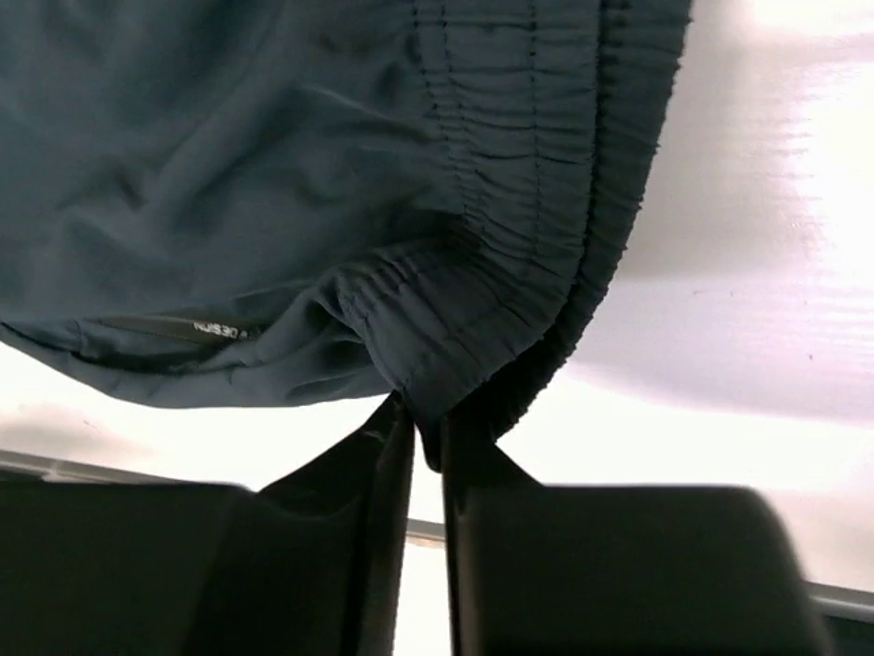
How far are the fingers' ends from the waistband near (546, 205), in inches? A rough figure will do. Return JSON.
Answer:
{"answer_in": 2}
